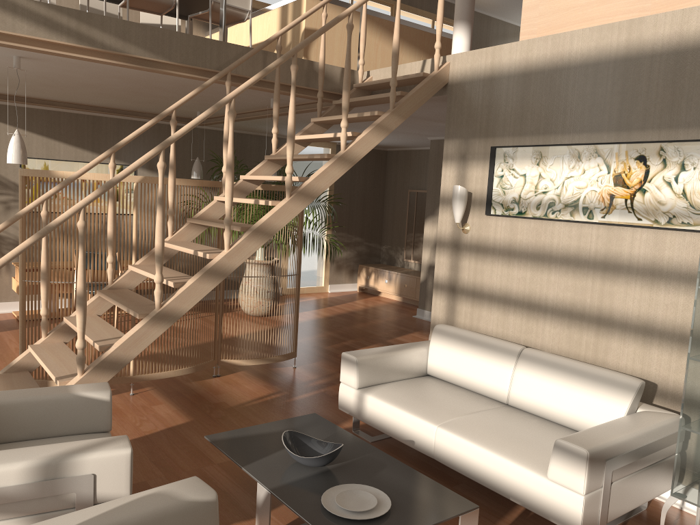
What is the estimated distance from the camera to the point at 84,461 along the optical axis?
2.25 metres

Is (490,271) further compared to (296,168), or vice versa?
(296,168)

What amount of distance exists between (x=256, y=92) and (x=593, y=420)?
158 inches

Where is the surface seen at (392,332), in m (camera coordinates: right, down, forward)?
(0.51, 0.83, 7.20)

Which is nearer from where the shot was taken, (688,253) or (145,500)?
(145,500)

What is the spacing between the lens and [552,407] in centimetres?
340

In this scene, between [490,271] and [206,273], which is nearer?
[206,273]

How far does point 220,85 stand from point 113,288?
2116mm

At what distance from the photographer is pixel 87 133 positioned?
7.36 metres

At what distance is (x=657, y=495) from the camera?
119 inches

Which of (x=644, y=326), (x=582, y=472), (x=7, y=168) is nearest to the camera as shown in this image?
(x=582, y=472)

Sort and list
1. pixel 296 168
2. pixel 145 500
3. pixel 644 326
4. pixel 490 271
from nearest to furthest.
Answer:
pixel 145 500
pixel 644 326
pixel 490 271
pixel 296 168

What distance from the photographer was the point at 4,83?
232 inches

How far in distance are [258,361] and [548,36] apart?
11.0 feet

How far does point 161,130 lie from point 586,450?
269 inches

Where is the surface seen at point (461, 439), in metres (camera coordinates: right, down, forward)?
(0.58, 0.92, 3.15)

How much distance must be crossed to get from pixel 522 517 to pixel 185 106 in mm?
5555

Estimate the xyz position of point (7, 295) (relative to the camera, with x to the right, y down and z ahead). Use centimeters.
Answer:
(-398, 39, 705)

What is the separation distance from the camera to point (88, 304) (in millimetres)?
4135

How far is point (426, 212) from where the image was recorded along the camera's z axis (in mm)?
8057

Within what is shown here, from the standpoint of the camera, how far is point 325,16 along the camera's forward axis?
197 inches

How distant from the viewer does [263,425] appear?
3.35m

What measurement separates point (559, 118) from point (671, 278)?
1226mm
